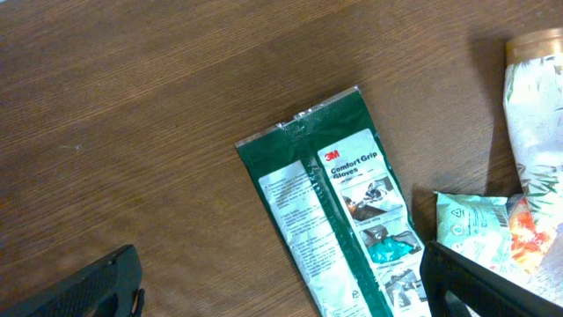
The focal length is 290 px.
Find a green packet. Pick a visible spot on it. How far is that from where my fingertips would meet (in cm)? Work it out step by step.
Where the fingertips would meet: at (279, 259), depth: about 9.5 cm
Green packet: at (321, 173), depth: about 30.2 cm
Ahead = object depth - fingertip depth = 30.2 - 9.5 = 20.7 cm
Right of the fingertips: about 4.2 cm
Down from the fingertips: about -1.9 cm
Distance = sqrt(ahead^2 + right^2 + down^2) = sqrt(20.7^2 + 4.2^2 + (-1.9)^2) = 21.2 cm
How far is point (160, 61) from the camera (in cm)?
31.0
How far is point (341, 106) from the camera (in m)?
0.304
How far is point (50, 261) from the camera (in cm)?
29.4
